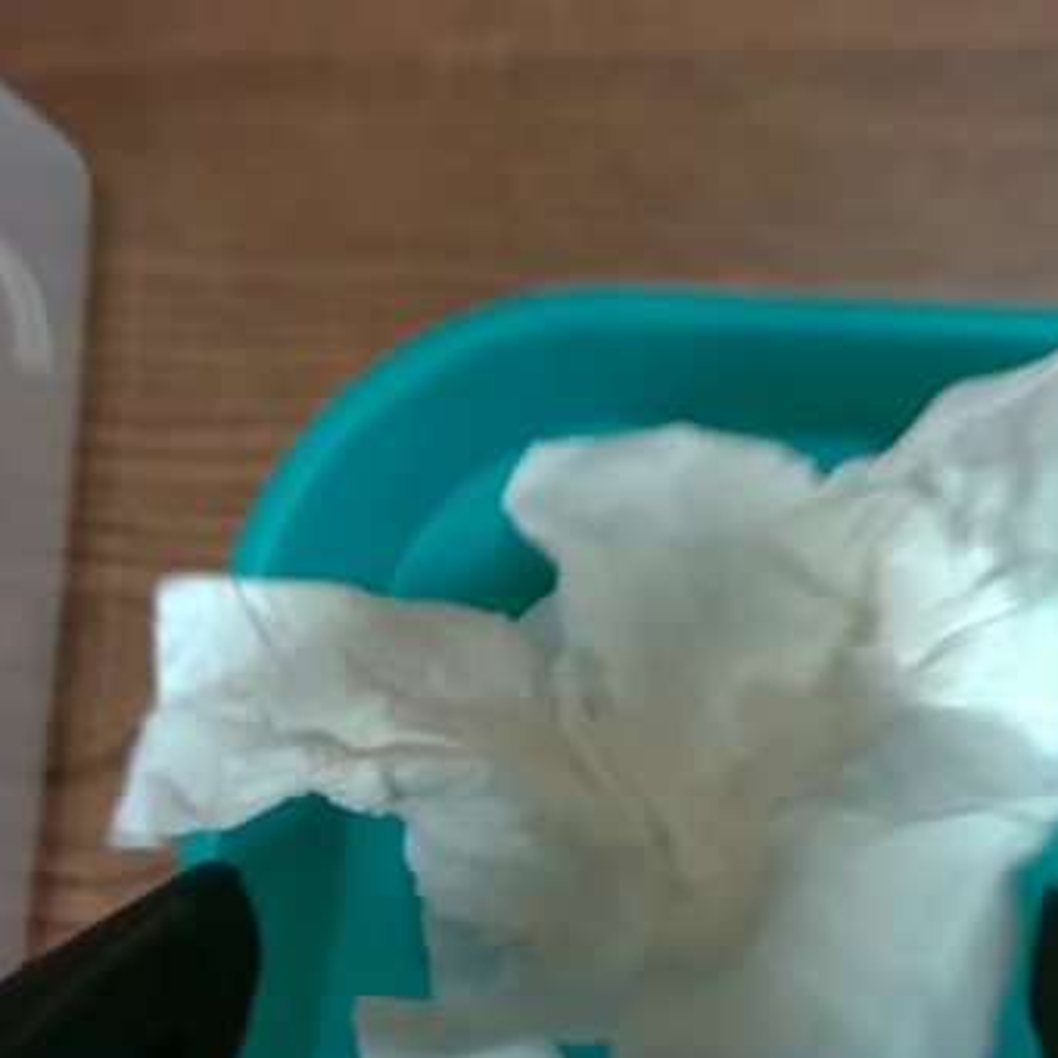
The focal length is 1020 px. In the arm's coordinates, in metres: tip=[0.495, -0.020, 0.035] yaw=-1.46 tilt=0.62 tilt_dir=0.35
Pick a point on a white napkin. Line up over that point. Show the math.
White napkin: pixel (723, 776)
Where the gripper would land: (659, 894)
Gap right in the picture: about 0.006 m
Gap up in the picture: about 0.012 m
Picture right, in the arm's axes = (cos(yaw), sin(yaw)) = (cos(-1.46), sin(-1.46)) = (0.111, -0.994)
Picture up, in the arm's axes = (-sin(yaw), cos(yaw)) = (0.994, 0.111)
Move = gap right * picture right + gap up * picture up = 0.006 * (0.111, -0.994) + 0.012 * (0.994, 0.111) = (0.013, -0.005) m
Goal = tip + move = (0.495, -0.020) + (0.013, -0.005) = (0.508, -0.025) m
Length of the move = sqrt(0.013^2 + (-0.005)^2) = 0.014 m
Lined up before the move (within 0.02 m)? 0.014 < 0.02, so yes
